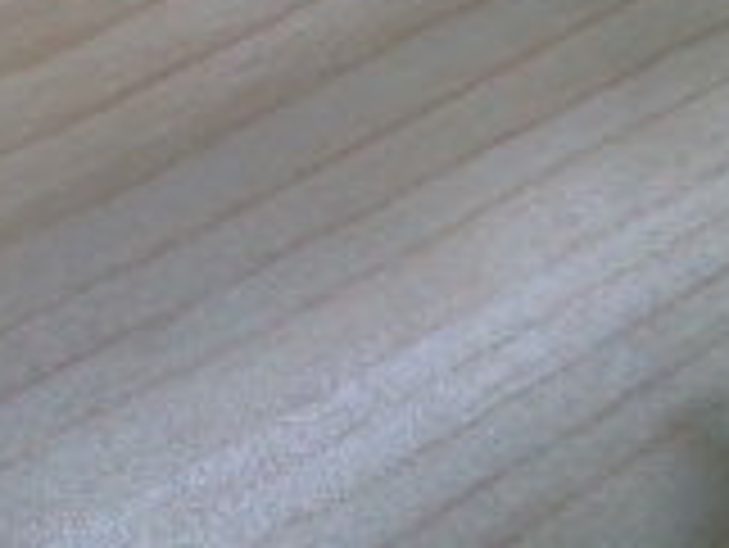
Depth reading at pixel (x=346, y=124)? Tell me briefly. That's 11.5 cm.
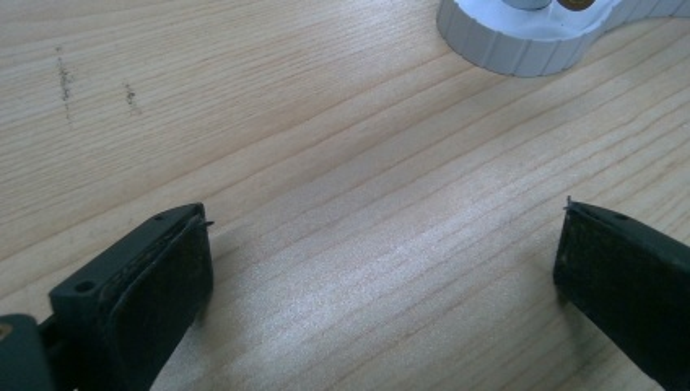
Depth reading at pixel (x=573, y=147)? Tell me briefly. That's 11.3 cm.
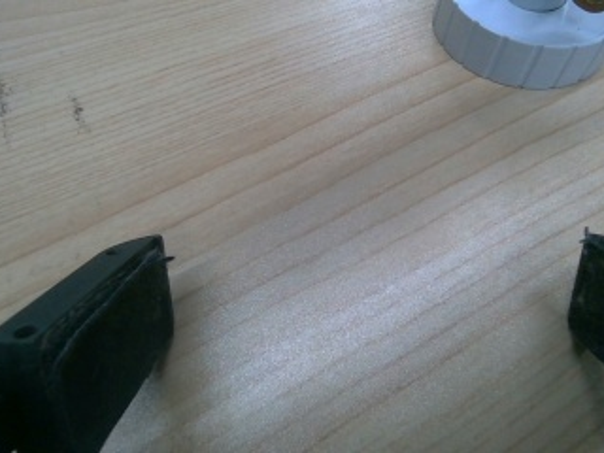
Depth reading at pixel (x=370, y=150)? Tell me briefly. That's 11.6 cm.
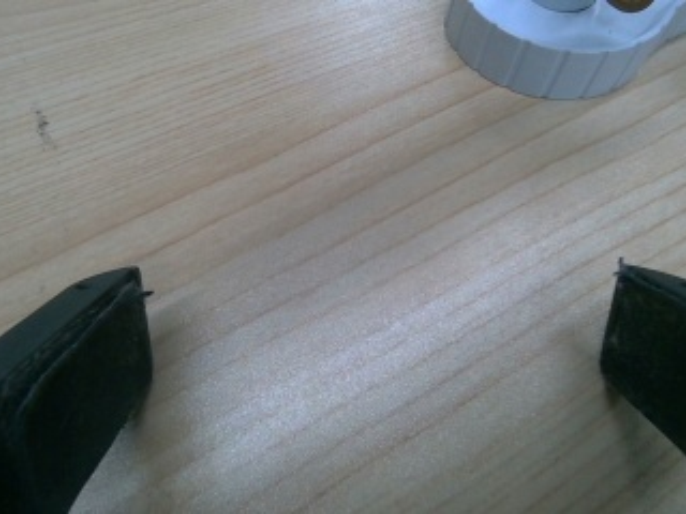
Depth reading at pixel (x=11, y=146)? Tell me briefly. That's 11.8 cm.
